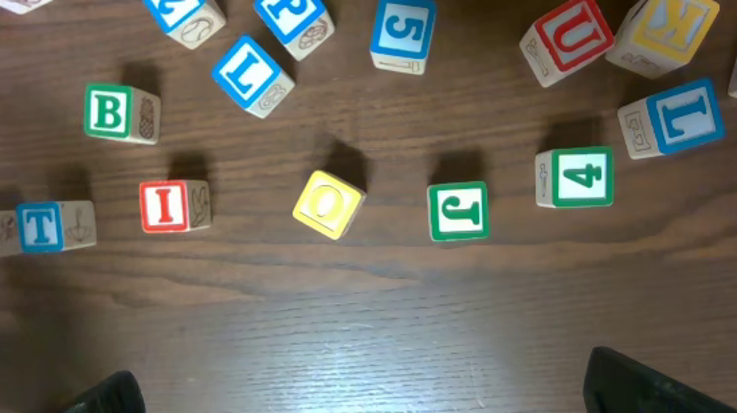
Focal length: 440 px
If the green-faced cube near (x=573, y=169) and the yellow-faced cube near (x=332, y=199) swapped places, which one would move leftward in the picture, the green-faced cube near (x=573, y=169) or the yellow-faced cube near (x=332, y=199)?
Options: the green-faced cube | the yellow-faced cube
the green-faced cube
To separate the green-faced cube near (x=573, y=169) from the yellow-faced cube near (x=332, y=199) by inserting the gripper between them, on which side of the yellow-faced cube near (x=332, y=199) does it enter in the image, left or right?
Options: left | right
right
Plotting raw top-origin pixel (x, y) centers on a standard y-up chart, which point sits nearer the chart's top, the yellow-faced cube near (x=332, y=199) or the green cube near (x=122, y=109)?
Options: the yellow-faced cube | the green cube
the yellow-faced cube
